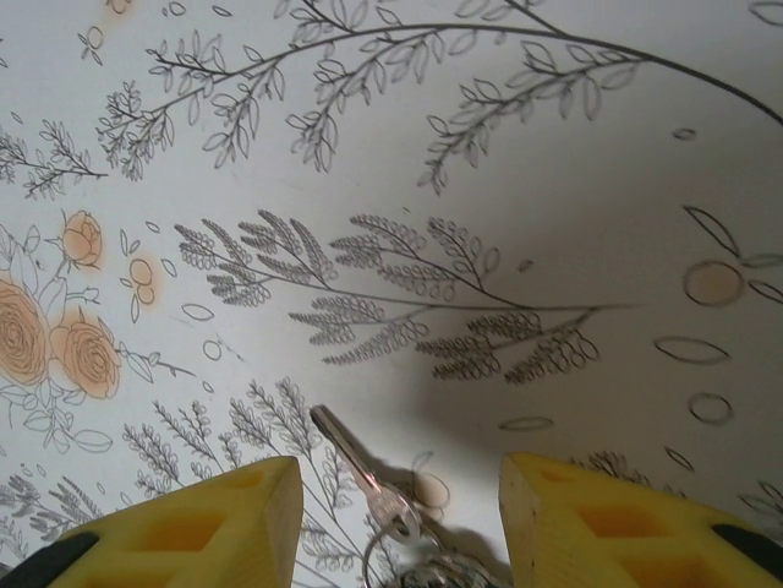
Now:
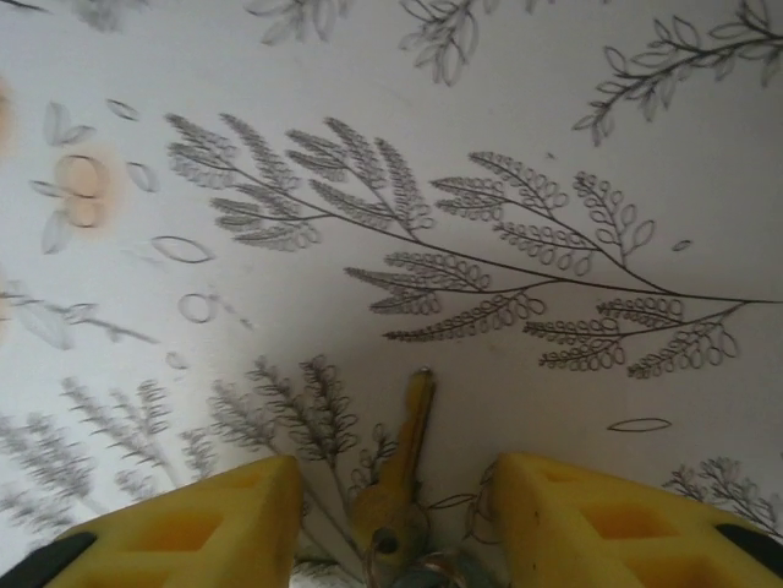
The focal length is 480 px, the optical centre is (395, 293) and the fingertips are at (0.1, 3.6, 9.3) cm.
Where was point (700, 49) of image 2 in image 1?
[502, 100]
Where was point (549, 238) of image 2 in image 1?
[419, 274]
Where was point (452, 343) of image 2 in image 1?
[367, 363]
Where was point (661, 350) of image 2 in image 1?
[529, 358]
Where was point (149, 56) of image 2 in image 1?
[159, 190]
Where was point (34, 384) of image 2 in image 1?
[141, 405]
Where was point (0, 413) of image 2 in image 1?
[129, 424]
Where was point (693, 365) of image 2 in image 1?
[560, 369]
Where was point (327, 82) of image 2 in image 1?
[254, 186]
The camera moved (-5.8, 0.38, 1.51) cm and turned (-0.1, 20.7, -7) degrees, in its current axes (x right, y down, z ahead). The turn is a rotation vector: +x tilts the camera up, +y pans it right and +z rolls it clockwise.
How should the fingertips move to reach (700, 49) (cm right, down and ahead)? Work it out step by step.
Same point in image 1: (502, 100)
Lens distortion: small
With the camera's turn undone = (502, 100) rotated by (0.1, -20.7, 7) degrees = (349, 107)
Disparity in x = 349 − 700 = -351 px
Pixels from centre = 349 − 395 = -46 px
Depth = (focal length × move right − pixels from centre × move ahead) ÷ disparity = (480 × (-5.8) − (-46) × 1.51) ÷ (-351) = (-2784 − (-69.46)) ÷ (-351) = -2714.54 ÷ (-351) = 7.7 cm
Right of the camera = (x − centre x) × depth ÷ focal length = (700 − 395) × 7.7 ÷ 480 = 4.9 cm
Down from the camera = (y − centre y) × depth ÷ focal length = (49 − 293) × 7.7 ÷ 480 = -3.9 cm
Offset = (right, down, depth) − fingertips = (4.9, -3.9, 7.7) − (0.1, 3.6, 9.3) = (4.8, -7.5, -1.6) cm
If I closed now, would that point be between the fingertips? no
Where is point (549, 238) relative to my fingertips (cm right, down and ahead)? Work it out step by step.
Same point in image 1: (419, 274)
Lens distortion: small
With the camera's turn undone = (419, 274) rotated by (0.1, -20.7, 7) degrees = (243, 264)
Disparity in x = 243 − 549 = -306 px
Pixels from centre = 243 − 395 = -152 px
Depth = (focal length × move right − pixels from centre × move ahead) ÷ disparity = (480 × (-5.8) − (-152) × 1.51) ÷ (-306) = (-2784 − (-229.52)) ÷ (-306) = -2554.48 ÷ (-306) = 8.3 cm
Right of the camera = (x − centre x) × depth ÷ focal length = (549 − 395) × 8.3 ÷ 480 = 2.7 cm
Down from the camera = (y − centre y) × depth ÷ focal length = (238 − 293) × 8.3 ÷ 480 = -1.0 cm
Offset = (right, down, depth) − fingertips = (2.7, -1.0, 8.3) − (0.1, 3.6, 9.3) = (2.6, -4.6, -1.0) cm
If I closed now, would that point be between the fingertips? no
